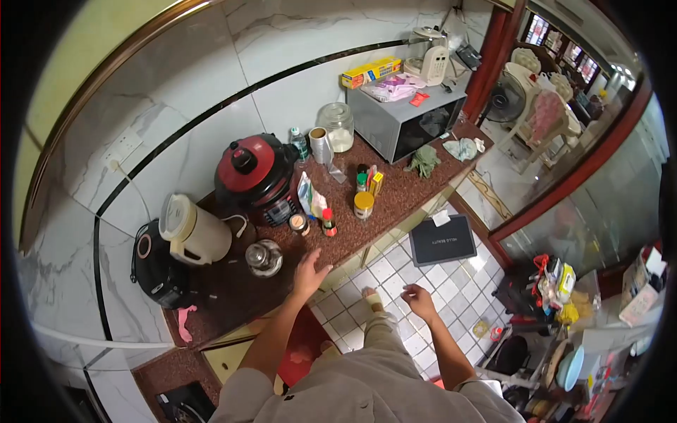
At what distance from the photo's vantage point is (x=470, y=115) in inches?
39.48

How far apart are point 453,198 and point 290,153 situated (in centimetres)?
141.5

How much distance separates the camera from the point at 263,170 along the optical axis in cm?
59.3

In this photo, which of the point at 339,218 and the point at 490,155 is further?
the point at 490,155

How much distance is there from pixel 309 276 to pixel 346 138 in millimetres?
613

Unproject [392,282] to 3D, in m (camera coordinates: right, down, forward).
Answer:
(0.337, 0.490, 1.427)

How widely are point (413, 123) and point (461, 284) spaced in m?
1.179

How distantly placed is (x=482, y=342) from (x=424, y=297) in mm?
1237

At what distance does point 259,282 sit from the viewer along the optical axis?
1092 millimetres

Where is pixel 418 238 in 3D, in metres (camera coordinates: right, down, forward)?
(0.549, 0.194, 1.527)

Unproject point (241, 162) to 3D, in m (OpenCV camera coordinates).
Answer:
(-0.302, -0.145, 0.576)

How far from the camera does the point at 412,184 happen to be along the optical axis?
869 mm

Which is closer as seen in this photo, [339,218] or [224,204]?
[224,204]

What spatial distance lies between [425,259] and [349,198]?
0.929 m

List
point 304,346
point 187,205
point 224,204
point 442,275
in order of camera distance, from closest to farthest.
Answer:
point 187,205 → point 224,204 → point 304,346 → point 442,275

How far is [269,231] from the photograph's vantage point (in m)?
0.788

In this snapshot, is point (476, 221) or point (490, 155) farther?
point (490, 155)

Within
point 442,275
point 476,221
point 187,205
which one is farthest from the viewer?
point 476,221

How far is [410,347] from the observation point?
3.985 ft

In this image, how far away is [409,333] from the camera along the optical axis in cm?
126.3

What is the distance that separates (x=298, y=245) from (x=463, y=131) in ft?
3.455

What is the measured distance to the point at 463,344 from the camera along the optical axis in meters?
1.163

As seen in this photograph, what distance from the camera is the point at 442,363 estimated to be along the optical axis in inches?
15.74
